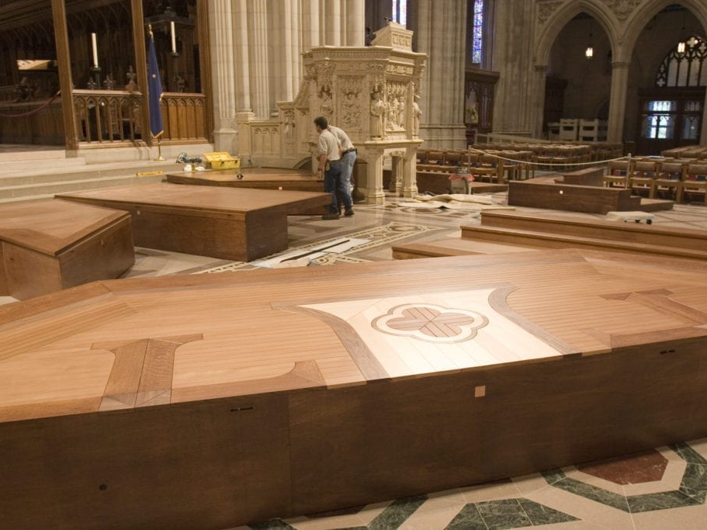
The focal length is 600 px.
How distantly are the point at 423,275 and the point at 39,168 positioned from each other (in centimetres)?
755

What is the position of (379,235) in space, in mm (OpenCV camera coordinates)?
(328, -365, 7354)

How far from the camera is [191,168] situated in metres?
10.1

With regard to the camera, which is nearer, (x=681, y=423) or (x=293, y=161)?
(x=681, y=423)

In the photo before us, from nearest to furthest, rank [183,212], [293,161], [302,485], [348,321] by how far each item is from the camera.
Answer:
[302,485]
[348,321]
[183,212]
[293,161]

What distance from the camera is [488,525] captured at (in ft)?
6.91

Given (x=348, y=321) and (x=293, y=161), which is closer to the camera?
(x=348, y=321)

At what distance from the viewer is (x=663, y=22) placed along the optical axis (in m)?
24.3

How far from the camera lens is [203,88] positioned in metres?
11.8

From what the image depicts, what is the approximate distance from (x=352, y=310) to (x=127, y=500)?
3.95ft

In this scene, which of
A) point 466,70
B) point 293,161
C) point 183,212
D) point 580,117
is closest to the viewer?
point 183,212

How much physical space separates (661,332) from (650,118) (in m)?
26.3

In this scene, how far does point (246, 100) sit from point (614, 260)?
9.19 meters

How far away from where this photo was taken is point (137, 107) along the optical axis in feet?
35.3

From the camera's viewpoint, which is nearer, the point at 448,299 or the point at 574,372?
the point at 574,372

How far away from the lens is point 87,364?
2145mm

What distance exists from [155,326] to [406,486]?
4.02 feet

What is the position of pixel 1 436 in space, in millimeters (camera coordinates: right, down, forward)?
(-1052, 513, 1804)

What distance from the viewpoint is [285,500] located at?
7.00 ft

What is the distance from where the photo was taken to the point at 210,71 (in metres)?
11.6

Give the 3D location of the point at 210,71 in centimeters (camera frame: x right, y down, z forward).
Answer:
(-277, -377, 1162)

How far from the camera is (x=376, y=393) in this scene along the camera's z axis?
6.81 feet

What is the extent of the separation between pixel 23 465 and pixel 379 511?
1196 mm
